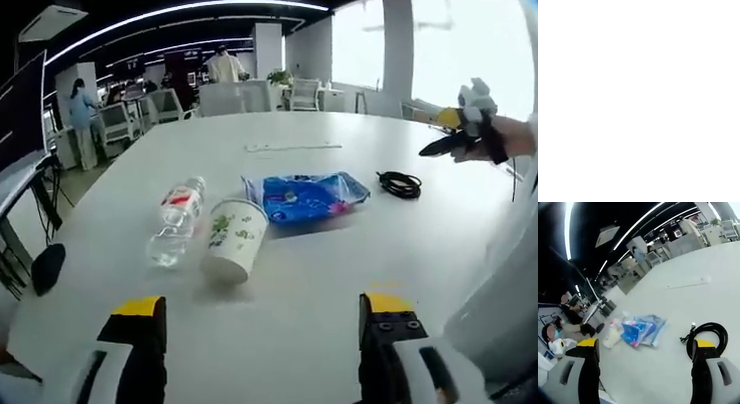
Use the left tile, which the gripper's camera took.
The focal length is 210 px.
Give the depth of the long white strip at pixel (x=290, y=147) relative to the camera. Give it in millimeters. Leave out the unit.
592

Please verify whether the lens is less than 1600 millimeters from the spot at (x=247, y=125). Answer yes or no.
yes

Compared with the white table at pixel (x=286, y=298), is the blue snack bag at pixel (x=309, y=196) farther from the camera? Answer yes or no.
yes

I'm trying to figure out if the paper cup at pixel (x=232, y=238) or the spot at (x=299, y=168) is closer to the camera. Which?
paper cup at pixel (x=232, y=238)

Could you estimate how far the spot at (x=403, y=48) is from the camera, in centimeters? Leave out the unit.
191.8

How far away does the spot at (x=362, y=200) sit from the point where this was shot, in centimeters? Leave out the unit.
33.9

